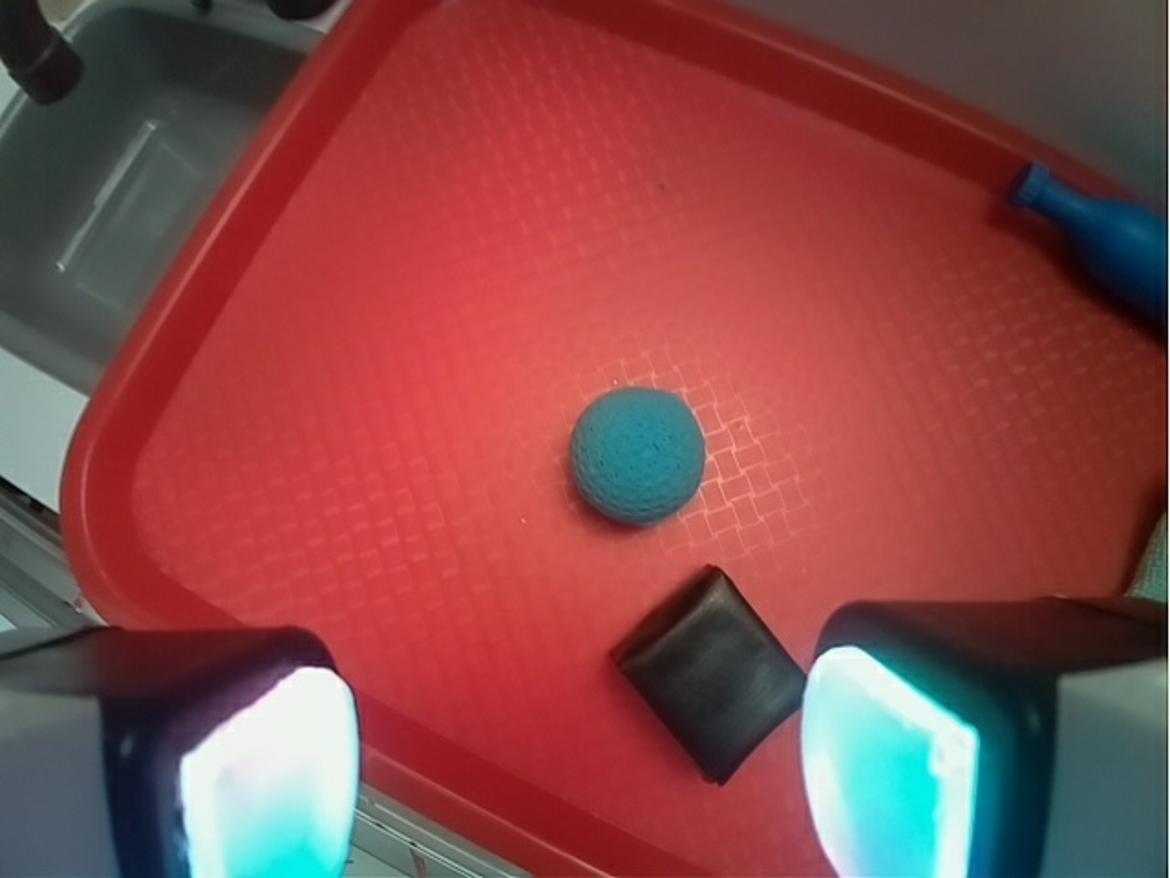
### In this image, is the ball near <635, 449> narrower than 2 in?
yep

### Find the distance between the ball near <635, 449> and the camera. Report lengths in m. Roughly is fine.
The ball near <635, 449> sits about 0.17 m away.

